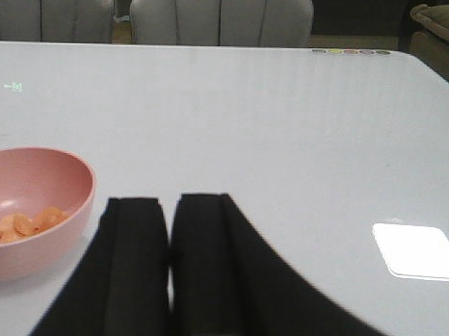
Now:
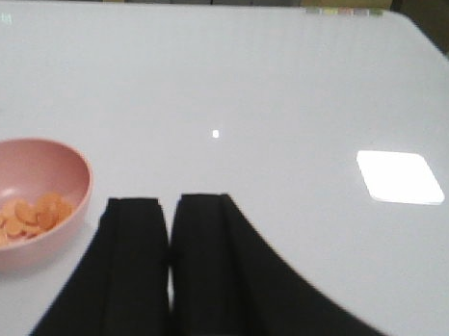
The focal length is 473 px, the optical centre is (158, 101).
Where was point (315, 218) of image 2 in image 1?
[334, 235]
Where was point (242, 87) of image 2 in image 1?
[251, 114]
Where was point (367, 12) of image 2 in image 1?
[374, 51]
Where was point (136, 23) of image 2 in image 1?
[143, 60]
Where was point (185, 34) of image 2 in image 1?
[192, 69]
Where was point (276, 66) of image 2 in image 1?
[285, 97]
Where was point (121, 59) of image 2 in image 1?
[128, 90]
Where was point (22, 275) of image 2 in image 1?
[17, 288]
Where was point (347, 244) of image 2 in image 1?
[370, 261]
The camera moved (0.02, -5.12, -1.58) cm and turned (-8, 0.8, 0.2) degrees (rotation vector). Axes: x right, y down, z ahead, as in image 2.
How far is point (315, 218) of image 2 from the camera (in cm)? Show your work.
In image 1: (334, 235)
Lens distortion: small
Without the rotation = (334, 235) rotated by (8, -0.8, -0.2) degrees = (322, 165)
Disparity in y = 165 - 218 = -53 px
Pixels from centre = 165 - 101 = 64 px
Depth = (focal length * move down - pixels from centre * move ahead) / disparity = (473 * (-5.12) - 64 * (-1.58)) / (-53) = (-2421.76 - (-101.12)) / (-53) = -2320.64 / (-53) = 43.8 cm
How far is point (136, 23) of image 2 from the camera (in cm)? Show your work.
In image 1: (143, 60)
Lens distortion: small
Without the rotation = (143, 60) rotated by (8, -0.8, -0.2) degrees = (136, -8)
Disparity in y = -8 - 23 = -31 px
Pixels from centre = -8 - 101 = -109 px
Depth = (focal length * move down - pixels from centre * move ahead) / disparity = (473 * (-5.12) - (-109) * (-1.58)) / (-31) = (-2421.76 - 172.22) / (-31) = -2593.98 / (-31) = 83.7 cm
